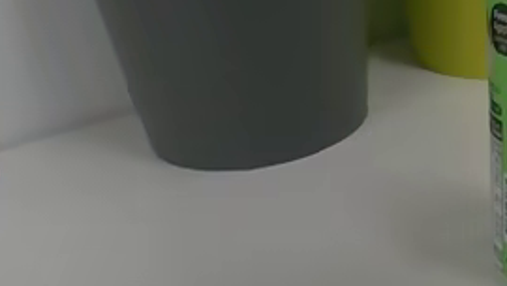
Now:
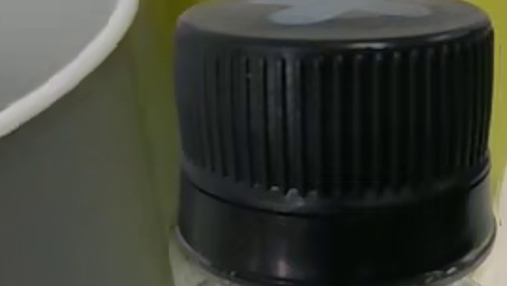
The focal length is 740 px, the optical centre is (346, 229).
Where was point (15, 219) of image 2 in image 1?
out of view
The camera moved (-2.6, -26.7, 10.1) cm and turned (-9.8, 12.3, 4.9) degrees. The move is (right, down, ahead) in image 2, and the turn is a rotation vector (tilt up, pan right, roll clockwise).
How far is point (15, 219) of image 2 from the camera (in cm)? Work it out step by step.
Same point in image 1: out of view, so can't triangulate
Depth by eye ≈ 20.7 cm
